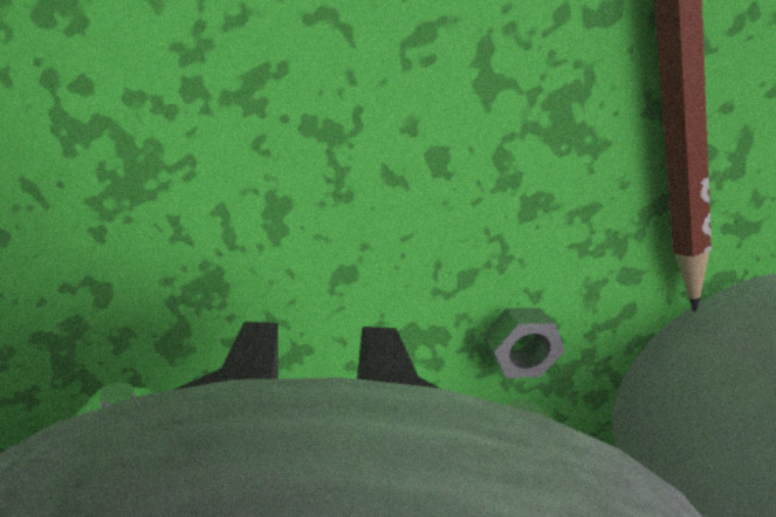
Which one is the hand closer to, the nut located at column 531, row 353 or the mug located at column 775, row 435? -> The nut.
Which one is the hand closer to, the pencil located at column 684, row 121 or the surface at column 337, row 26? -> The surface at column 337, row 26.
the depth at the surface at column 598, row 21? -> 11.9 cm.
